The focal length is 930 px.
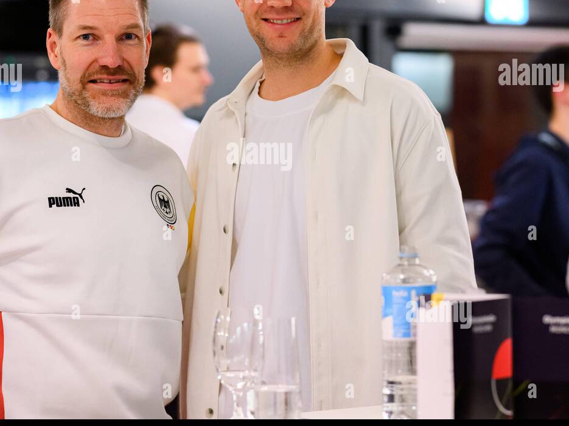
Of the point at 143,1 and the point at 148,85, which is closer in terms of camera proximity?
the point at 143,1

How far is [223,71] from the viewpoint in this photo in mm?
6551

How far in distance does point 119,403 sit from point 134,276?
28 cm

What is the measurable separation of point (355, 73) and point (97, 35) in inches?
26.8

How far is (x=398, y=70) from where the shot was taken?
24.2ft

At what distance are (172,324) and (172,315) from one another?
0.02 m

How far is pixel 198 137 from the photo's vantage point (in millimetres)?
2655

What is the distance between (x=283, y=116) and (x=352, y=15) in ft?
15.7

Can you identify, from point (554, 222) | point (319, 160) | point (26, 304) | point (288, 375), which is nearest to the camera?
point (288, 375)

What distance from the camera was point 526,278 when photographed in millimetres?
4326

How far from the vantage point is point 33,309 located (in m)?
2.02

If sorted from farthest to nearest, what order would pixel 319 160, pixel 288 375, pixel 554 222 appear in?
pixel 554 222, pixel 319 160, pixel 288 375

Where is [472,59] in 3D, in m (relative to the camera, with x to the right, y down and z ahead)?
(1.56, -1.28, 7.70)

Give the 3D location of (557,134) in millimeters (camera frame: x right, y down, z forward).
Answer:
(1323, -381, 4508)

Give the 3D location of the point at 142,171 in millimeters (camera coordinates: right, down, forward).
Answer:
(-341, -101, 2212)

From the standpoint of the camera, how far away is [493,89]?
7.86 m

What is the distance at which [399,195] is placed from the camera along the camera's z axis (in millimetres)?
2380

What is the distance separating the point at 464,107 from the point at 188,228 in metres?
5.87

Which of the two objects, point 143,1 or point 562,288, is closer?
point 143,1

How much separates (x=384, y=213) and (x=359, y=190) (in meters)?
0.10

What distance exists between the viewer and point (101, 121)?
2.17 m

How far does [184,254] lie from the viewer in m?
2.29

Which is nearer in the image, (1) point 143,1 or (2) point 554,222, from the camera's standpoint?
(1) point 143,1
